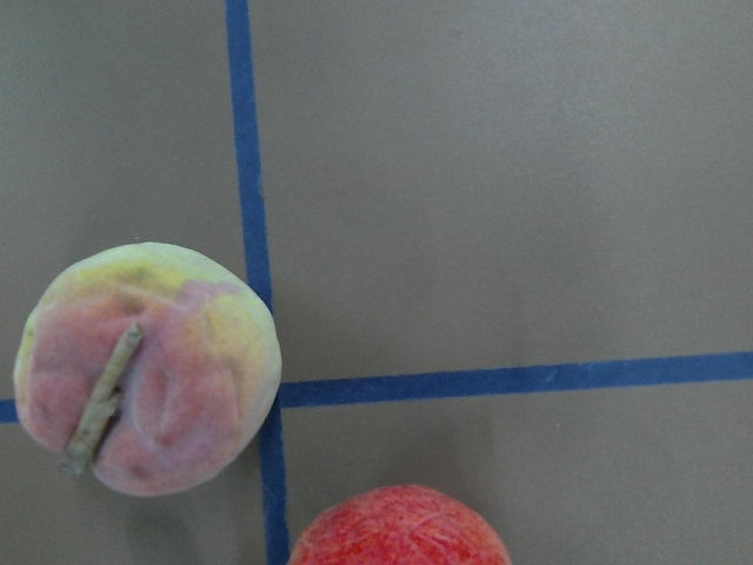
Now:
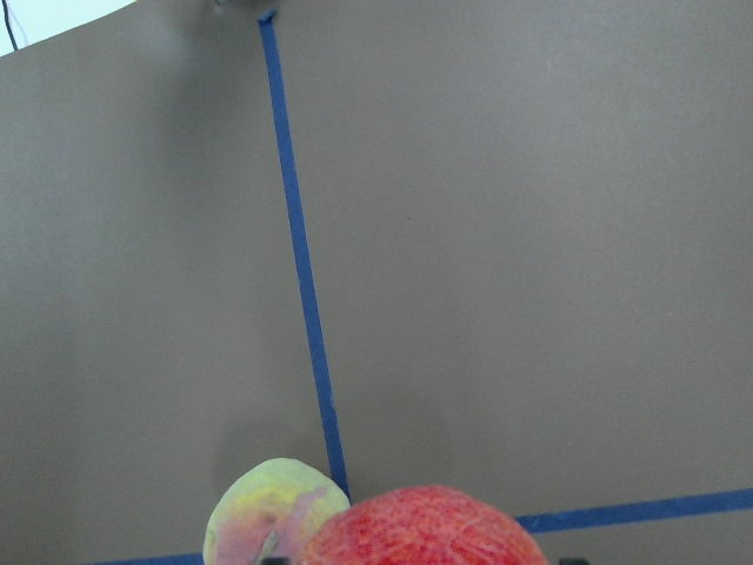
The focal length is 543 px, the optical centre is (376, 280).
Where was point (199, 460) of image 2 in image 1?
[44, 265]
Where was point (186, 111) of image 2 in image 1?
out of view
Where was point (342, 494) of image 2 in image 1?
[262, 304]
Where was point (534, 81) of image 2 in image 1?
out of view
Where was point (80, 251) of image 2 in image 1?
out of view
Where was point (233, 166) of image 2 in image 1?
out of view
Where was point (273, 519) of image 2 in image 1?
[139, 308]
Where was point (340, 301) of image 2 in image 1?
[290, 40]
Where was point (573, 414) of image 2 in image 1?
[623, 225]
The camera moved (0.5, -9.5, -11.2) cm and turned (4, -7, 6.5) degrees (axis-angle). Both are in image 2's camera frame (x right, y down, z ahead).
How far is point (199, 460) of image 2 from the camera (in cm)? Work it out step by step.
Match in image 1: (44, 265)
Lens distortion: small
With the camera's turn undone = (44, 265) rotated by (-4, 7, -6.5) degrees = (131, 334)
Shift in y = 334 - 460 = -126 px
Pixels from centre = 334 - 280 = 54 px
Depth = (focal length * move down - pixels from centre * move ahead) / shift = (543 * (-9.5) - 54 * (-11.2)) / (-126) = (-5158.5 - (-604.8)) / (-126) = -4553.7 / (-126) = 36.1 cm
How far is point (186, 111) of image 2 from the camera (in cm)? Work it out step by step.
Match in image 1: out of view, so can't triangulate
Estimated depth ~ 39.4 cm
